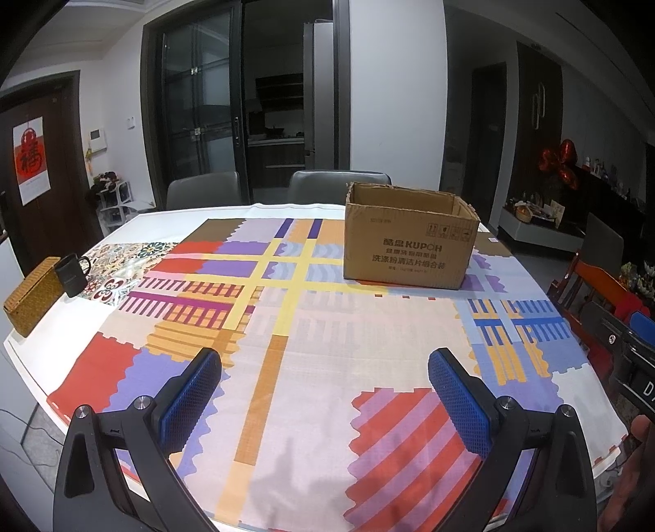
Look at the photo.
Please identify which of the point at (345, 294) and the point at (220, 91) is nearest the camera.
the point at (345, 294)
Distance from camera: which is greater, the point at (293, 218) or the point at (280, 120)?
the point at (280, 120)
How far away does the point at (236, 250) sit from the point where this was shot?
59 cm
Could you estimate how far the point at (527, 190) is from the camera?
192 cm
